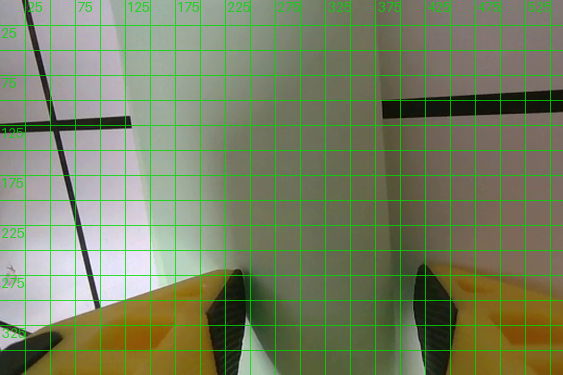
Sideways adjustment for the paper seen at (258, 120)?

left by 0.017 metres

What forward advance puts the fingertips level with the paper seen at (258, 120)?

0.023 metres

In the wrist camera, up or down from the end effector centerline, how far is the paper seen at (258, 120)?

up by 0.031 metres

